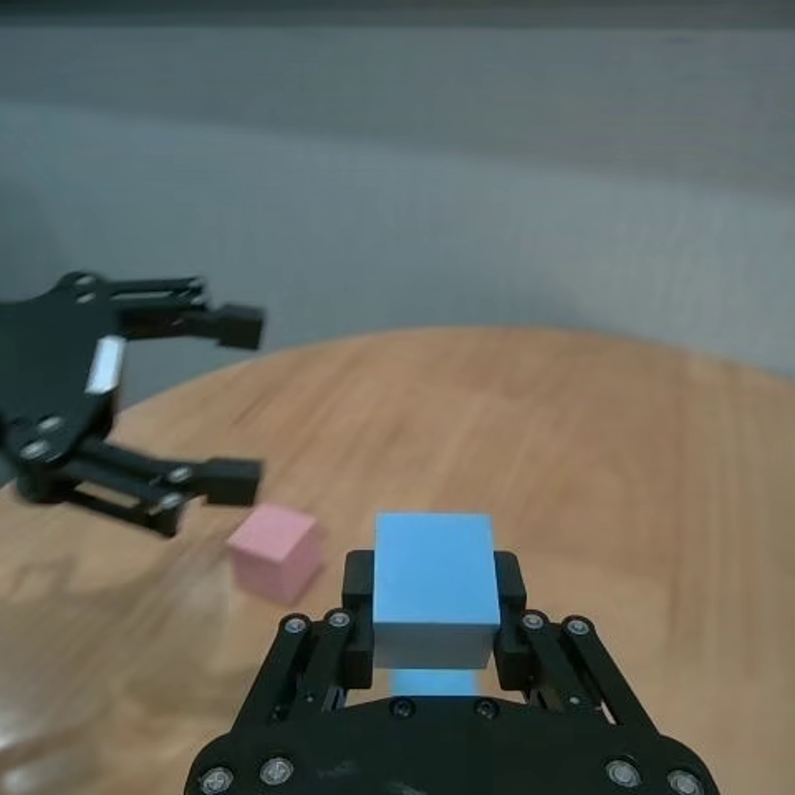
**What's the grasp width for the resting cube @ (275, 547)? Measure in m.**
Approximately 0.042 m

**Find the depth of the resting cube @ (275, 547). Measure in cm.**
Approximately 29.0 cm

